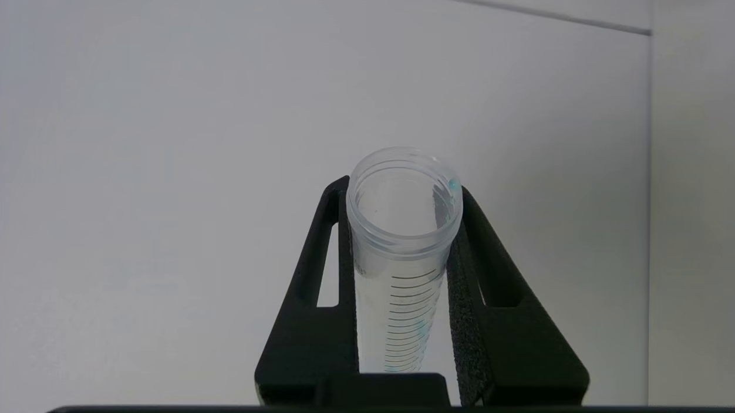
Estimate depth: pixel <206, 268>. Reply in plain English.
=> Estimated at 314 millimetres.
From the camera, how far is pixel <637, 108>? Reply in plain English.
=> Roughly 352 millimetres.
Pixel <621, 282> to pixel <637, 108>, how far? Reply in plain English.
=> 163 millimetres or so.
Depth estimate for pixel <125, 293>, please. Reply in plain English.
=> Its depth is about 305 millimetres.
